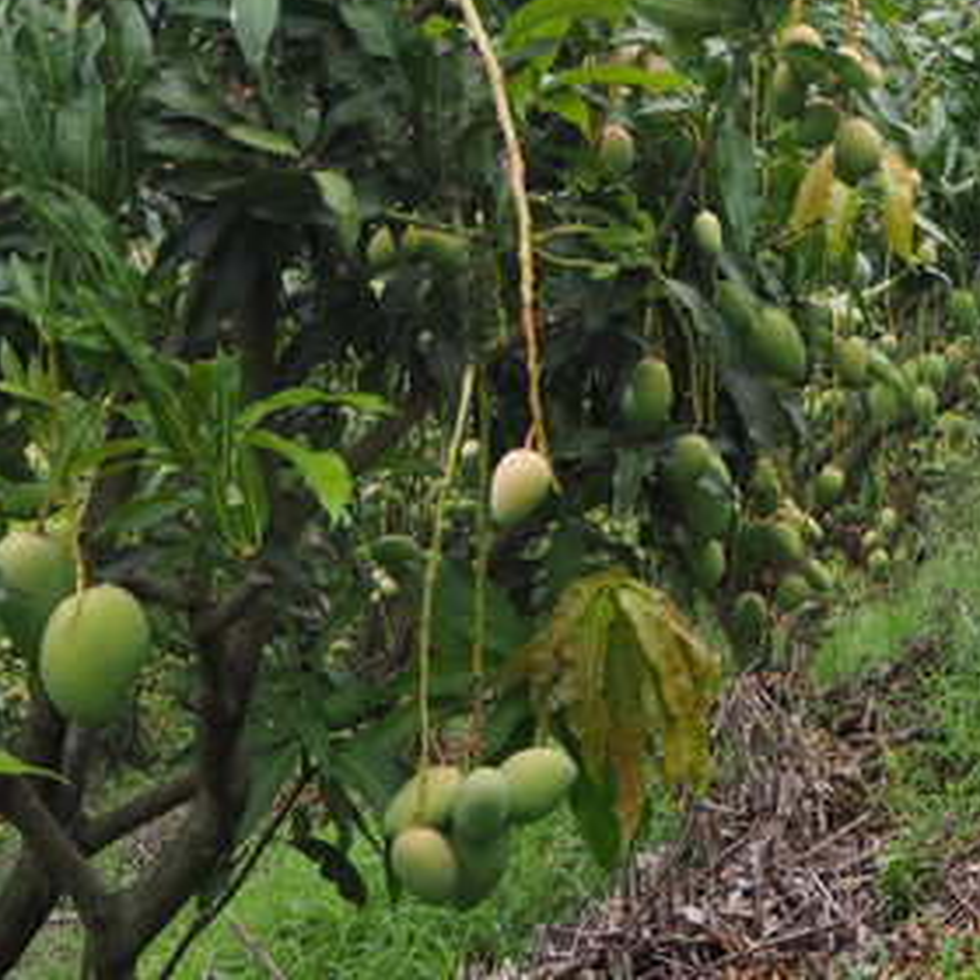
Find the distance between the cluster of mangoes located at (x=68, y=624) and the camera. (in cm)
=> 162.7 centimetres
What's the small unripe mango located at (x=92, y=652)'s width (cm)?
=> 7.3 centimetres
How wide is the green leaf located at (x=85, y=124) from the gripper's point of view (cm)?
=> 3.6 centimetres
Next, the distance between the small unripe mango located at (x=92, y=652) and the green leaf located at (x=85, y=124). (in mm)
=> 387 millimetres
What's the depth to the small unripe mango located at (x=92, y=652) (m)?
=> 1.627 metres
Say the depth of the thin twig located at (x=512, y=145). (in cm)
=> 141.3 centimetres
